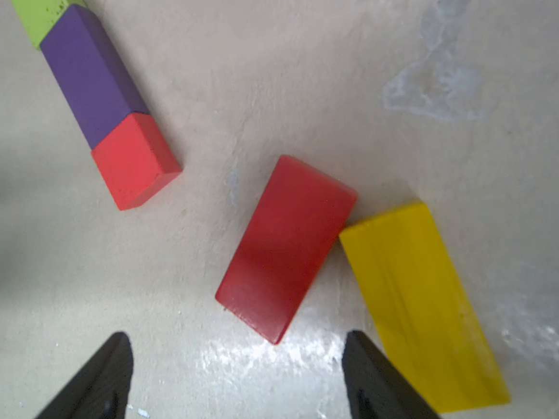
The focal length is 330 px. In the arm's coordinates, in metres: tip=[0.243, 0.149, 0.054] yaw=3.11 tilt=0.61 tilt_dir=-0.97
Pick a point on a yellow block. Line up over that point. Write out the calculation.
Yellow block: at (436, 348)
Where the gripper would land: (268, 316)
Offset right in the image ≈ 0.055 m
Offset up in the image ≈ -0.001 m
Image right, in the arm's axes = (cos(yaw), sin(yaw)) = (cos(3.11), sin(3.11)) = (-1.000, 0.032)
Image up, in the arm's axes = (-sin(yaw), cos(yaw)) = (-0.032, -1.000)
Move = offset right × image right + offset up × image up = 0.055 × (-1.000, 0.032) + (-0.001) × (-0.032, -1.000) = (-0.055, 0.003) m
Goal = tip + move = (0.243, 0.149) + (-0.055, 0.003) = (0.188, 0.152) m
Length of the move = √((-0.055)² + 0.003²) = 0.055 m
Already lined up (within 0.02 m)? 0.055 ≥ 0.02, so no
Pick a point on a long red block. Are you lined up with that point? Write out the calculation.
Long red block: at (305, 204)
Where the gripper would land: (268, 316)
Offset right in the image ≈ 0.014 m
Offset up in the image ≈ 0.040 m
Image right, in the arm's axes = (cos(yaw), sin(yaw)) = (cos(3.11), sin(3.11)) = (-1.000, 0.032)
Image up, in the arm's axes = (-sin(yaw), cos(yaw)) = (-0.032, -1.000)
Move = offset right × image right + offset up × image up = 0.014 × (-1.000, 0.032) + 0.040 × (-0.032, -1.000) = (-0.015, -0.040) m
Goal = tip + move = (0.243, 0.149) + (-0.015, -0.040) = (0.228, 0.109) m
Length of the move = √((-0.015)² + (-0.040)²) = 0.043 m
Lined up (within 0.02 m)? 0.043 ≥ 0.02, so no
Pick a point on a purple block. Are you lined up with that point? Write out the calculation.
Purple block: at (84, 59)
Where the gripper would land: (268, 316)
Offset right in the image ≈ -0.089 m
Offset up in the image ≈ 0.100 m
Image right, in the arm's axes = (cos(yaw), sin(yaw)) = (cos(3.11), sin(3.11)) = (-1.000, 0.032)
Image up, in the arm's axes = (-sin(yaw), cos(yaw)) = (-0.032, -1.000)
Move = offset right × image right + offset up × image up = -0.089 × (-1.000, 0.032) + 0.100 × (-0.032, -1.000) = (0.086, -0.103) m
Goal = tip + move = (0.243, 0.149) + (0.086, -0.103) = (0.329, 0.046) m
Length of the move = √(0.086² + (-0.103)²) = 0.134 m
Lined up (within 0.02 m)? 0.134 ≥ 0.02, so no
